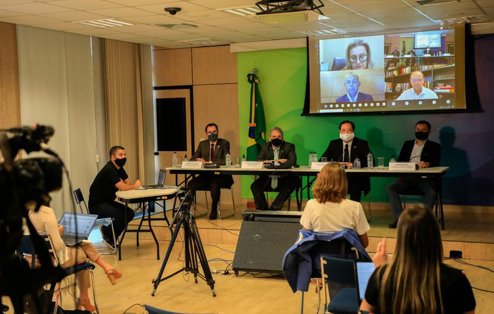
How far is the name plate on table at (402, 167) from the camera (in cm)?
671.5
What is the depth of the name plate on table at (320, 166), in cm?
709.0
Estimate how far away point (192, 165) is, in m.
7.82
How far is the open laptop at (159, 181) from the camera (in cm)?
726.6
